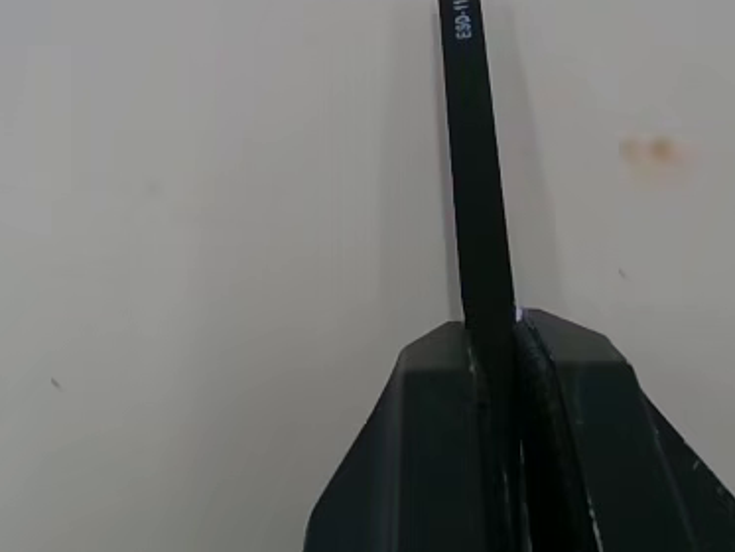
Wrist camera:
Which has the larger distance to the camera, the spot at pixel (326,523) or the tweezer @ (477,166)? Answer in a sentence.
Between the spot at pixel (326,523) and the tweezer @ (477,166), the object deeper in the scene is the tweezer @ (477,166).

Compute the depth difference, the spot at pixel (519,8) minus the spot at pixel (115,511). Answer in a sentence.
The extra depth of the spot at pixel (519,8) over the spot at pixel (115,511) is 5.2 cm.

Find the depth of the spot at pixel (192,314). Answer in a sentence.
Along the camera's viewing axis, the spot at pixel (192,314) is 12.4 cm out.

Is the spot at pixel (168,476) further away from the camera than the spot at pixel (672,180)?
No.

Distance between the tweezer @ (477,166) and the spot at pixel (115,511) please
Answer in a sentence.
Measured in 3D, the distance from the tweezer @ (477,166) to the spot at pixel (115,511) is 7.1 cm.

